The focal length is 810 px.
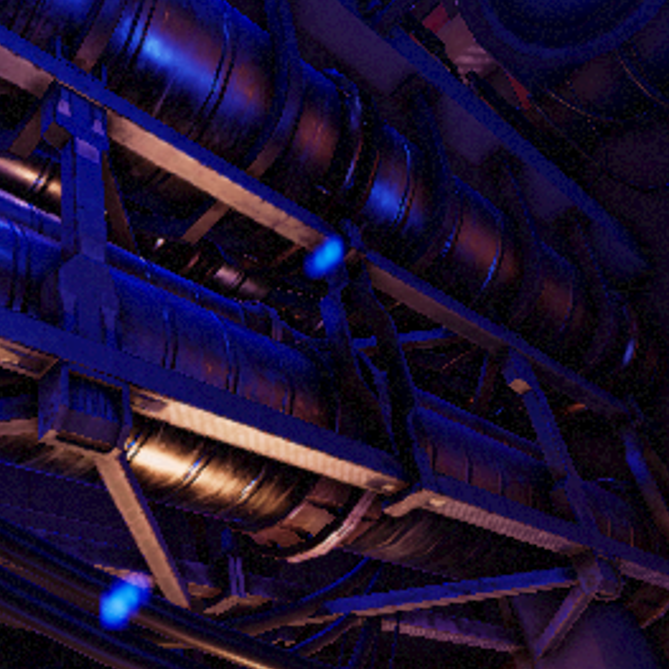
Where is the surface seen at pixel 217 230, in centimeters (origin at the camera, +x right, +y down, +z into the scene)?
(-103, -86, 693)

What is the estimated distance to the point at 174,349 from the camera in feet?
15.7

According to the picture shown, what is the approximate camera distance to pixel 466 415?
9.11 meters

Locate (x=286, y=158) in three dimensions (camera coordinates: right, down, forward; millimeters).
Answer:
(-429, -1361, 6585)

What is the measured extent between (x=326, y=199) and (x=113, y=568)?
134 inches

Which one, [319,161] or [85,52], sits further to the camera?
[319,161]

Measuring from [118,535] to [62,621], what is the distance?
532 cm

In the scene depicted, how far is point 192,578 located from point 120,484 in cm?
211

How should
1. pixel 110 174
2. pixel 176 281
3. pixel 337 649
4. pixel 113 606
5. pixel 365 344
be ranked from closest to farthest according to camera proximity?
pixel 113 606, pixel 110 174, pixel 176 281, pixel 365 344, pixel 337 649

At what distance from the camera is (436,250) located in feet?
24.6

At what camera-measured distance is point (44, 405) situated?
141 inches

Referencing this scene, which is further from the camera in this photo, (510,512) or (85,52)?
(510,512)

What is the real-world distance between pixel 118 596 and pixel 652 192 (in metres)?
9.60

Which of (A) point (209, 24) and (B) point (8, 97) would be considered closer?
(B) point (8, 97)

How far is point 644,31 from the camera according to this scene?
12604 millimetres

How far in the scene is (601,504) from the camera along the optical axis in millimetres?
8458

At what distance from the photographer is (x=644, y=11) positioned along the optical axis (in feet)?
33.8

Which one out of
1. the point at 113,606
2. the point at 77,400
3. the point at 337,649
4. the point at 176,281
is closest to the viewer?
the point at 77,400

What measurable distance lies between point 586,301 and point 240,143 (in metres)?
4.96

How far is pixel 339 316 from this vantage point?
6004 mm

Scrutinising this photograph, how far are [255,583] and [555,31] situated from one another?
770 centimetres

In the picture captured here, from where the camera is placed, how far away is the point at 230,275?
856 centimetres

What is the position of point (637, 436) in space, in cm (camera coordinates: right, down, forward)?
(338, 121, 973)
